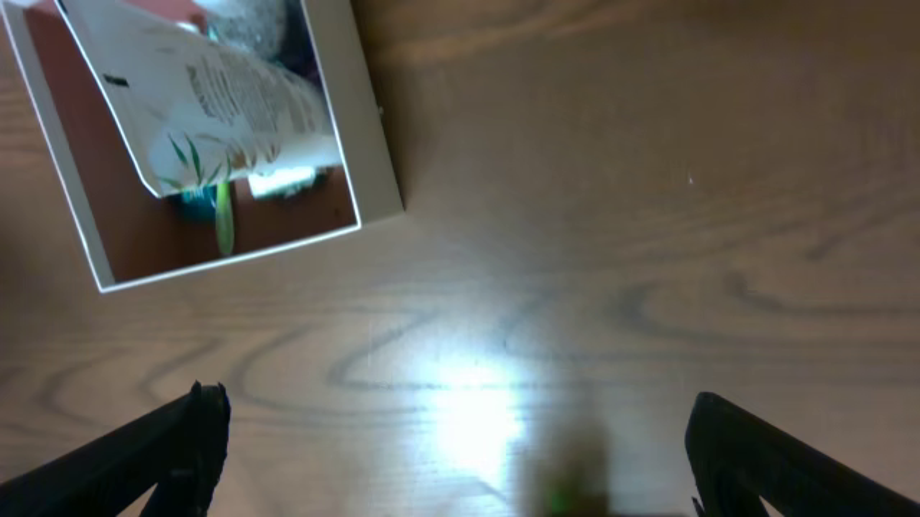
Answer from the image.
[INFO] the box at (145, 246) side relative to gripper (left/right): left
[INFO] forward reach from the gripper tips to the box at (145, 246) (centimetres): 24.5
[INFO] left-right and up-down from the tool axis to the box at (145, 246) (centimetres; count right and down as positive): [-23.4, 6.6]
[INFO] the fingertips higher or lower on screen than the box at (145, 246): lower
